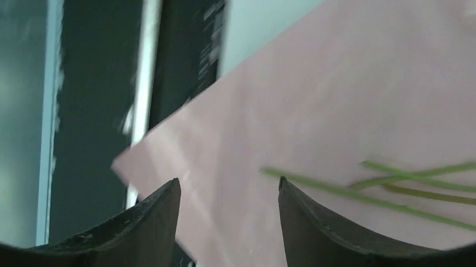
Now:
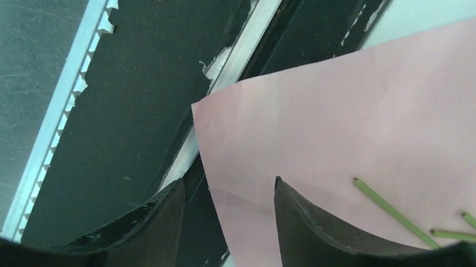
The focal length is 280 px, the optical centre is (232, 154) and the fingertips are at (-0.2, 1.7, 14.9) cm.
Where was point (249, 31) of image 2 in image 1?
[141, 89]
